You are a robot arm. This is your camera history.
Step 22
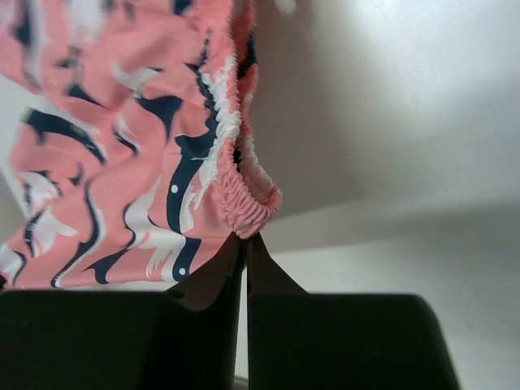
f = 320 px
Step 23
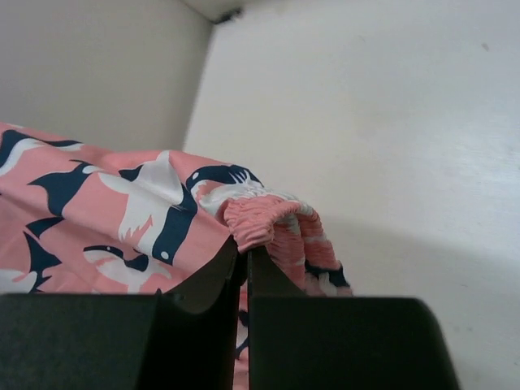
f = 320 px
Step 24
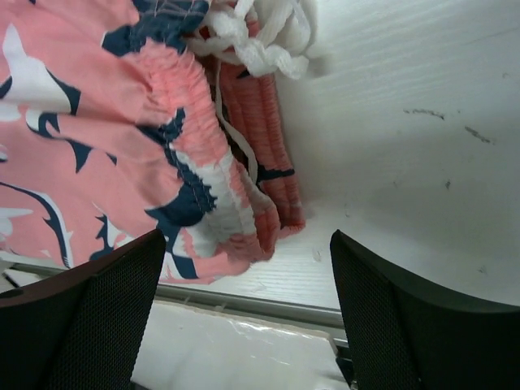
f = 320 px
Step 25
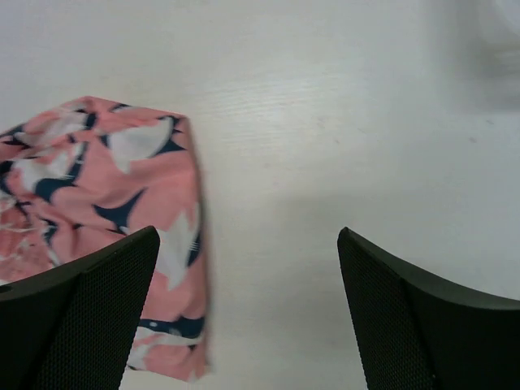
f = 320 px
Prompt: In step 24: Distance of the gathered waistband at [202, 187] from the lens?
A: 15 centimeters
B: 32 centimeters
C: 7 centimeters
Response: A

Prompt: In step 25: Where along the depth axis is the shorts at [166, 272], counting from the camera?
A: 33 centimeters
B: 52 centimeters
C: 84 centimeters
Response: A

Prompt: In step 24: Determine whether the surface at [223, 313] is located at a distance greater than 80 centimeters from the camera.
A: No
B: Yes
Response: A

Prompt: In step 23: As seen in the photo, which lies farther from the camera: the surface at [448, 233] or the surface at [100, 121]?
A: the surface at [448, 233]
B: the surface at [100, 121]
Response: B

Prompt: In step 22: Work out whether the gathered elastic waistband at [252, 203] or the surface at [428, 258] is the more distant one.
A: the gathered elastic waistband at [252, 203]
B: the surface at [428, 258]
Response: B

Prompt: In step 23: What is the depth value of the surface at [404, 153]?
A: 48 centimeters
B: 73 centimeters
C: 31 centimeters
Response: A

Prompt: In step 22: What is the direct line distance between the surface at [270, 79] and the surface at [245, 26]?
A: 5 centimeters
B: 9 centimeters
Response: A

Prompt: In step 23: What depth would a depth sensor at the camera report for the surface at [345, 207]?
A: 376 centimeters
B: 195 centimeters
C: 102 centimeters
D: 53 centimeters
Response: D

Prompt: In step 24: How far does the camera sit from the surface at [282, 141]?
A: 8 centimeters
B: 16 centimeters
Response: B

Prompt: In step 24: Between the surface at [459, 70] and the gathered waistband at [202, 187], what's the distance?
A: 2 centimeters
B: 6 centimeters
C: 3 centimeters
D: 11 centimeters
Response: D

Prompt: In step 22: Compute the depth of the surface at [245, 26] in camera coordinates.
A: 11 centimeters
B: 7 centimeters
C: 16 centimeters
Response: C

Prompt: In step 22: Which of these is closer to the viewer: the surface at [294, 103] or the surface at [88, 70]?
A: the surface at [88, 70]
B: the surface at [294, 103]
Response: B

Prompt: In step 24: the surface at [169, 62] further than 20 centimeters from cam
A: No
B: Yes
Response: A

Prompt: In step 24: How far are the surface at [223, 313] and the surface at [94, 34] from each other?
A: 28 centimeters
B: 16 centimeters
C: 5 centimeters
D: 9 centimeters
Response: A

